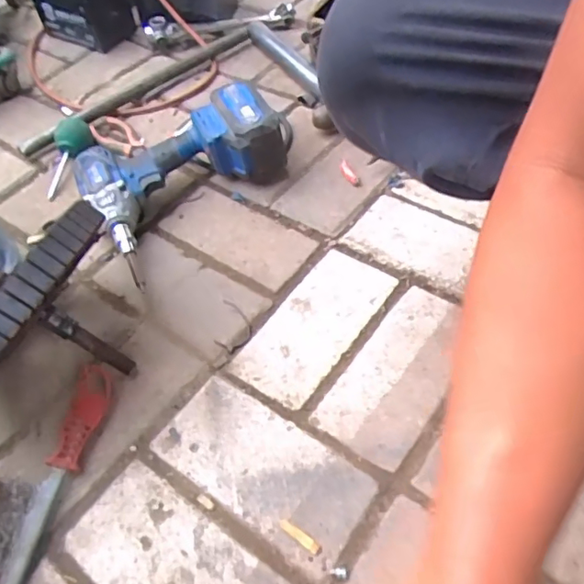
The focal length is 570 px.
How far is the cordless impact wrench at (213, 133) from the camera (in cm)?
65.5
